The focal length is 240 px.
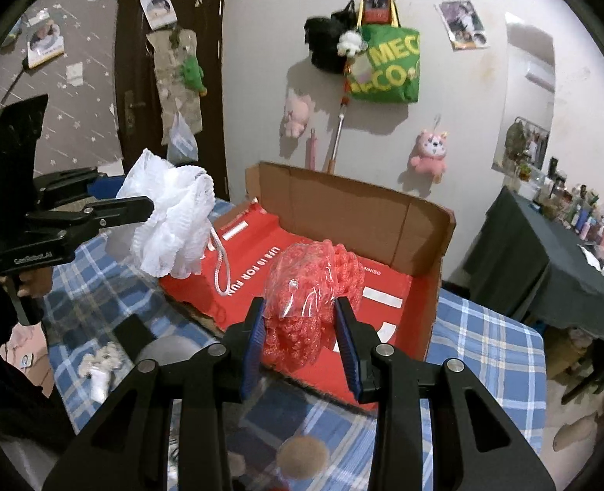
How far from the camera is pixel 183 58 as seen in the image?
3.260 ft

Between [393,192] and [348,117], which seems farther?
[348,117]

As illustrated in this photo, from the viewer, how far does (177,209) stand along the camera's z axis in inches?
5.79

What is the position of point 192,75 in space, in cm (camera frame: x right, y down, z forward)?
(-64.7, -101.4, 105.3)

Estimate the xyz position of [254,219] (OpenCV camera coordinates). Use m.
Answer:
(-0.093, -0.050, 0.460)

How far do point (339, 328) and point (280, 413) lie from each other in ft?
0.612

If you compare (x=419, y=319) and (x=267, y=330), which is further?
(x=419, y=319)

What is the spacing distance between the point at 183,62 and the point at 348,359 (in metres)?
1.649

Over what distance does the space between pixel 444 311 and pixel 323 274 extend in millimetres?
315

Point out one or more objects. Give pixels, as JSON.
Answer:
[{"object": "bagged red mesh sponge", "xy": [308, 290]}]

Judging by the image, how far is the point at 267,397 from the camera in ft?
0.732

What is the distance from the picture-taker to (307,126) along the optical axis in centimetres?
127.5

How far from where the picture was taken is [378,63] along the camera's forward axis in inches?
29.26

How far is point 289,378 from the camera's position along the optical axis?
23.6cm

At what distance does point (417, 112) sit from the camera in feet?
3.070

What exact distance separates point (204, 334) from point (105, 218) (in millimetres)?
210

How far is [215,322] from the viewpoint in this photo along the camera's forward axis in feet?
0.966

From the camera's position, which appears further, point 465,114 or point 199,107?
point 199,107
